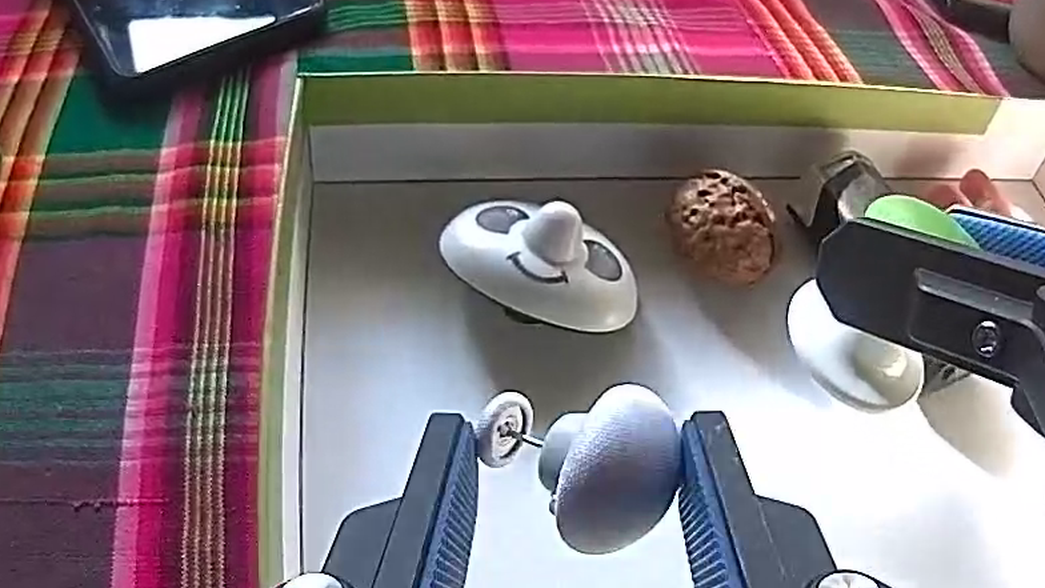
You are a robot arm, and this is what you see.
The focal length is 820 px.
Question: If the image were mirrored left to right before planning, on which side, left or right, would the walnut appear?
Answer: left

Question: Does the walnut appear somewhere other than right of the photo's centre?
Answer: no

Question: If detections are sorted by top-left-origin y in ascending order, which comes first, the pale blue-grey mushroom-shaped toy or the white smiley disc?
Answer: the white smiley disc

